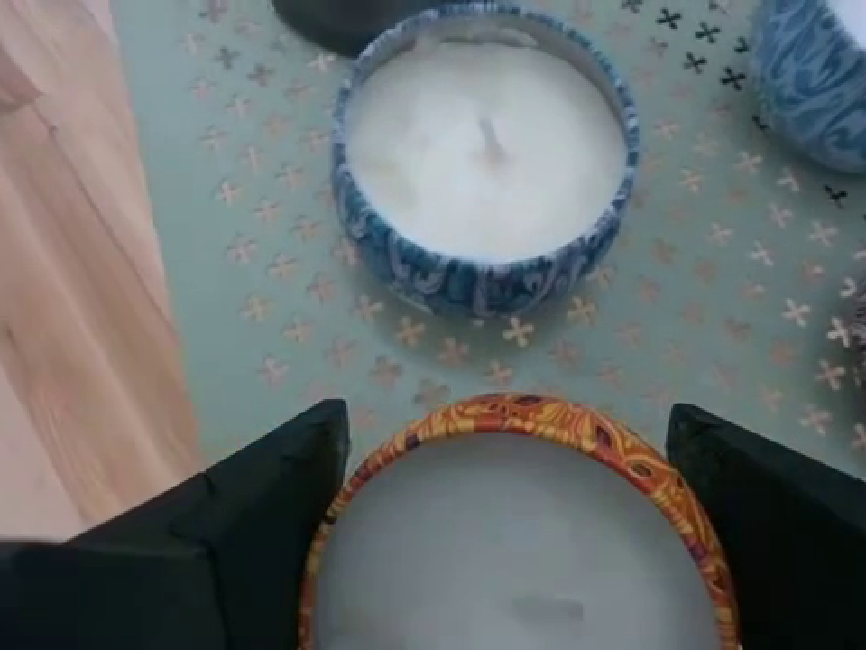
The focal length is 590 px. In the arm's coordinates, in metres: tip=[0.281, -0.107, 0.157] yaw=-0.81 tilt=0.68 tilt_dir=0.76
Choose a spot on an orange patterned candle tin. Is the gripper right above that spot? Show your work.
Orange patterned candle tin: pixel (516, 526)
Where the gripper would land: (508, 426)
Error right in the picture ≈ -0.002 m
Error up in the picture ≈ -0.018 m
Picture right, in the arm's axes = (cos(yaw), sin(yaw)) = (cos(-0.81), sin(-0.81)) = (0.689, -0.724)
Picture up, in the arm's axes = (-sin(yaw), cos(yaw)) = (0.724, 0.689)
Move = error right × picture right + error up × picture up = -0.002 × (0.689, -0.724) + (-0.018) × (0.724, 0.689) = (-0.014, -0.011) m
New position = tip + move = (0.281, -0.107) + (-0.014, -0.011) = (0.267, -0.118) m
Length of the move = √((-0.014)² + (-0.011)²) = 0.018 m
Lined up (within 0.02 m)? 0.018 < 0.02, so yes
